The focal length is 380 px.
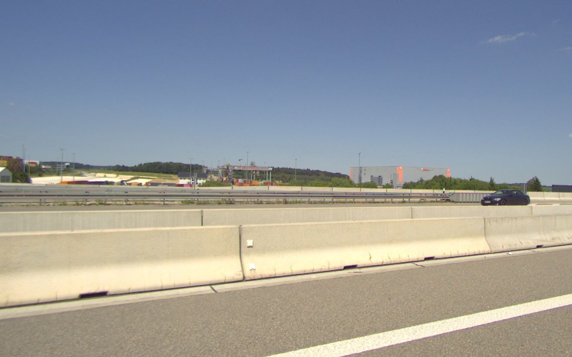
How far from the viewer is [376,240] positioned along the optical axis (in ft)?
24.0

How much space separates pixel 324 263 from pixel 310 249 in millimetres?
331

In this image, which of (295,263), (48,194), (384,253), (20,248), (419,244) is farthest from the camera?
(48,194)

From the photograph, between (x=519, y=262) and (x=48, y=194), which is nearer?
(x=519, y=262)

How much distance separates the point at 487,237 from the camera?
870 centimetres

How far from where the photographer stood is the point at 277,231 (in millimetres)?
6398

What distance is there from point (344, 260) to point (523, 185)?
1622 inches

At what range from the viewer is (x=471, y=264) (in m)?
6.98

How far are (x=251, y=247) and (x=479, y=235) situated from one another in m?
5.61

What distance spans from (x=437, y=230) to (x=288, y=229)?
3.60 meters

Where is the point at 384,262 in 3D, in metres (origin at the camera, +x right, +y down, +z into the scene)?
(1.89, 1.55, 7.18)

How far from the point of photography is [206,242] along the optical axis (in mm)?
5858

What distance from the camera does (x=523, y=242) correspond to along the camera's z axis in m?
9.19

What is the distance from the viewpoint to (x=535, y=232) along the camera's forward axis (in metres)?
9.63

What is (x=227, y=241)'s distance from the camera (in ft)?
19.7

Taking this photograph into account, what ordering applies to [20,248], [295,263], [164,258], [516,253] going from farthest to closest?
[516,253]
[295,263]
[164,258]
[20,248]

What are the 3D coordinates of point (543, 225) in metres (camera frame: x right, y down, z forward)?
(7.06, 1.23, 9.89)

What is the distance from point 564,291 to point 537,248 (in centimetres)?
444

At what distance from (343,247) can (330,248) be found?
288 mm

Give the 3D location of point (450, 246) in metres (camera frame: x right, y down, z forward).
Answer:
(3.61, 1.42, 8.07)

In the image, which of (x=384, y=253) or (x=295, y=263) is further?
(x=384, y=253)

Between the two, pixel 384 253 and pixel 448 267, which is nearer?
pixel 448 267

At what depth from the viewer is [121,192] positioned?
22423 mm
